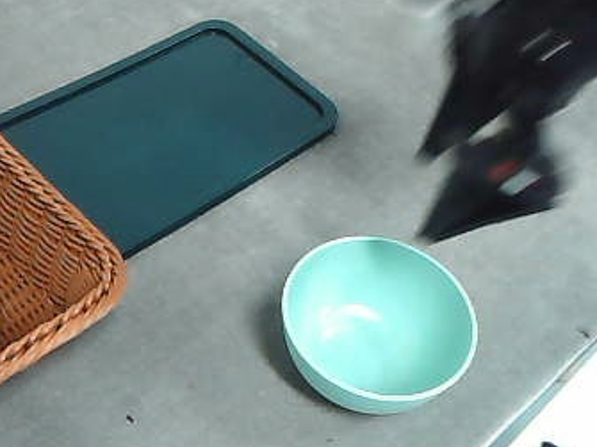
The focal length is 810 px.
Distance from the surface at (371, 57) to the flat dark tray at (171, 121) (millimeters)?
204 millimetres
What's the distance from my viewpoint to the mint-teal bowl at (357, 378) (millimeters)?
522 millimetres
Range to the flat dark tray at (171, 121) (millimeters)?
645 millimetres
Find the real distance, not the image one, between the surface at (572, 48) and the mint-teal bowl at (357, 378). Report lengths in millimeters.
234 millimetres
What distance is the surface at (371, 57) from the camera at (millimeters)?
743 millimetres
distance the surface at (485, 246) and the surface at (533, 95)
Report lengths in millimeters.
190 millimetres
does the surface at (572, 48) exceed 720 millimetres in distance from the camera
no
Where along the depth axis is the surface at (20, 266), counting from the camera (millimeters)?
519 millimetres
